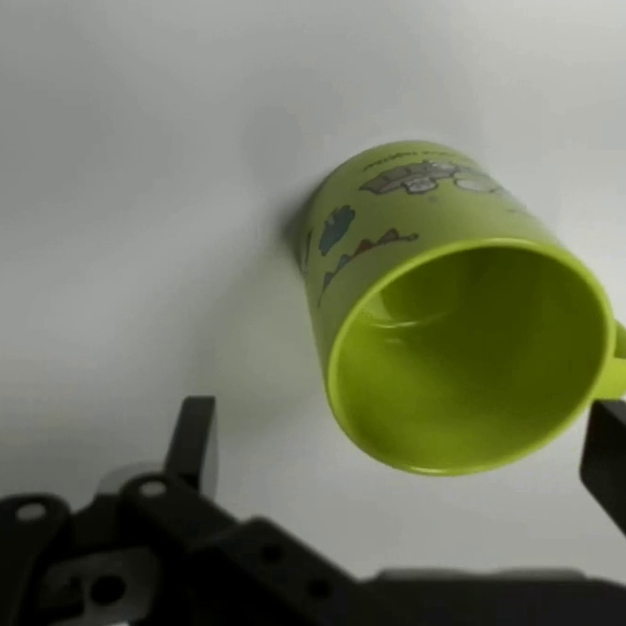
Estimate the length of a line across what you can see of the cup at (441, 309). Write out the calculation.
True size: about 12.1 cm
Endpoints: (347, 162), (532, 451)
Apparent size = sqrt((532 - 347)^2 + (451 - 162)^2) = 343 px
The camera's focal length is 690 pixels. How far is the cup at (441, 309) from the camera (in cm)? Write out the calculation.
Distance from the camera = focal length * true size / apparent size = 690 * 12.1 / 343 = 24.3 cm
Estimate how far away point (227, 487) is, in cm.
34.9
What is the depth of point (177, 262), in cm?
28.0
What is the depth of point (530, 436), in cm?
22.2
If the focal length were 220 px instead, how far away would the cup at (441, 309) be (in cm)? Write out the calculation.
Distance from the camera = focal length * true size / apparent size = 220 * 12.1 / 343 = 7.8 cm
